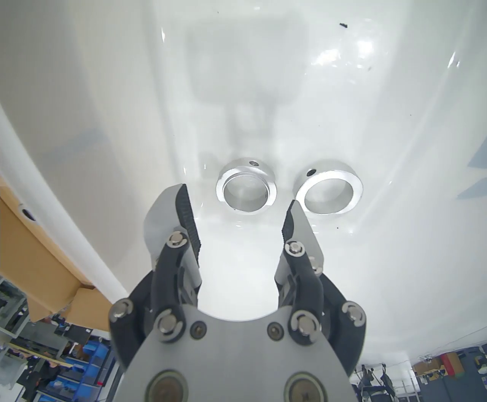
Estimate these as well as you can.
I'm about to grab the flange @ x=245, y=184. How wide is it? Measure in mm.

about 46 mm

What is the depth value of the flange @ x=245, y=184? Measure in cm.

about 15.4 cm

